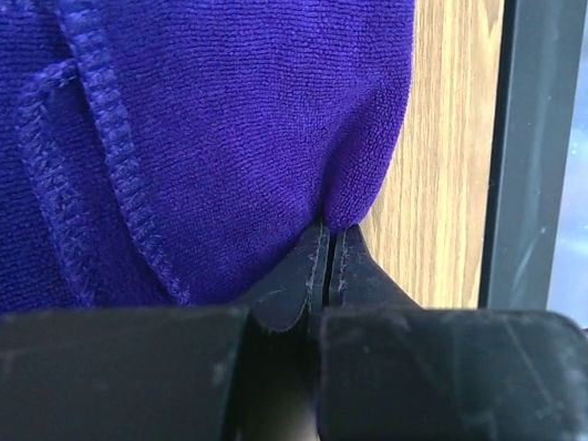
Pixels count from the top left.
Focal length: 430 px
<question>In a straight line, how far is the purple towel near (x=202, y=65) from the fingertips?
(1) 41 mm
(2) 73 mm</question>
<answer>(2)</answer>
